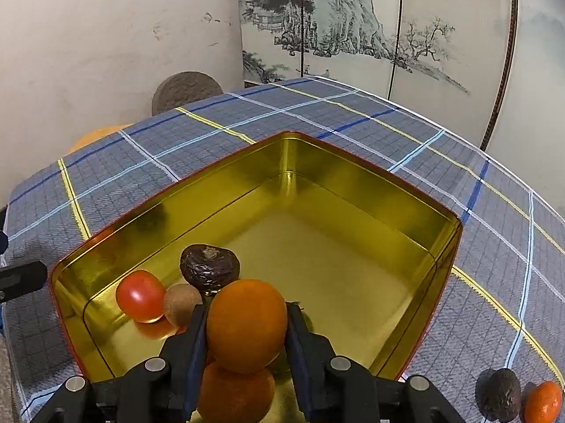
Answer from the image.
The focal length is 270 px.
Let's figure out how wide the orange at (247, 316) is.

It measures about 31 millimetres.

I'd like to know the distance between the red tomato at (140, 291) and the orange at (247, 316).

Roughly 84 millimetres.

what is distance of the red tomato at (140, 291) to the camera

152 millimetres.

